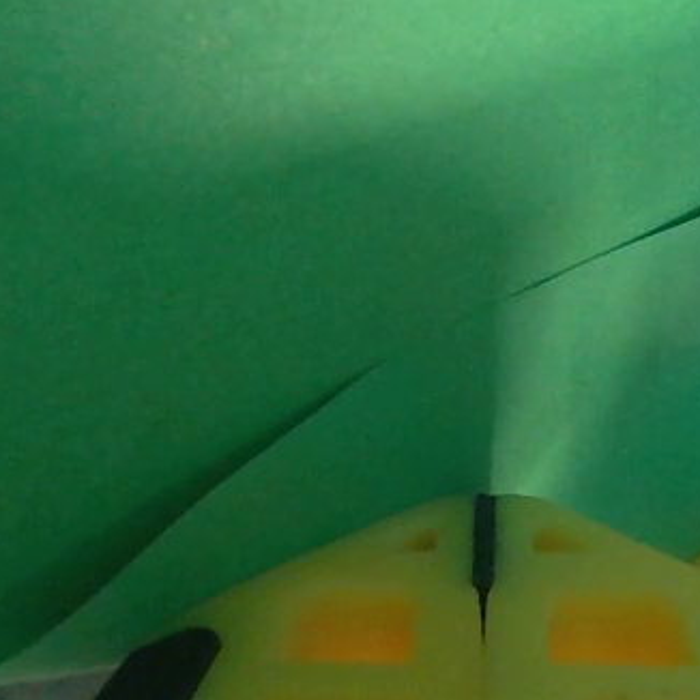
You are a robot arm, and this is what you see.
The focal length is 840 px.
Question: What is the fingertip distance to the thin bright green paper sheet at <226, 52>?
(A) 34 mm
(B) 63 mm
(C) 116 mm
(D) 19 mm
Answer: B

